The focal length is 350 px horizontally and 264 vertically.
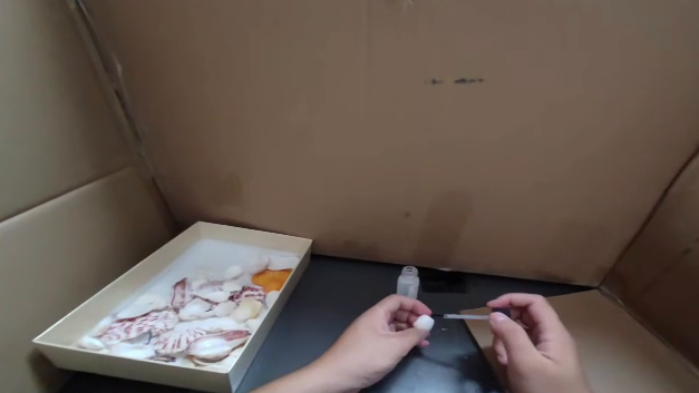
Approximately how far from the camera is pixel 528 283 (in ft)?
1.458

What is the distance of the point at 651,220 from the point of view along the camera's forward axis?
0.334m

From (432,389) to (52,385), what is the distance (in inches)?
13.06

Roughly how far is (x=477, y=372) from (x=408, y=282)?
0.133 meters

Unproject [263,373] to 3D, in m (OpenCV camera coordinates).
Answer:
(-0.087, 0.235, 0.328)

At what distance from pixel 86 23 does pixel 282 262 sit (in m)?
0.368

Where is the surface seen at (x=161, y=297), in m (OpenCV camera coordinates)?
(-0.208, 0.150, 0.389)

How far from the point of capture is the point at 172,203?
487mm

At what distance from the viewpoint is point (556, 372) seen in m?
0.215

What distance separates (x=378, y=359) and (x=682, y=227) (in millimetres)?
322

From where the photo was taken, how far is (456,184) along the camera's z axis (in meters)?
0.386

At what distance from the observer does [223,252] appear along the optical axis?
0.480 meters

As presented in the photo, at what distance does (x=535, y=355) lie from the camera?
0.225m

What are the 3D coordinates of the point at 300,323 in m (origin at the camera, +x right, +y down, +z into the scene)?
(-0.058, 0.197, 0.393)

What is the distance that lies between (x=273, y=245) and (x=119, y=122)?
0.254m

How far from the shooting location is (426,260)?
0.432 meters

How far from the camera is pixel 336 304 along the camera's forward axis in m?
0.425
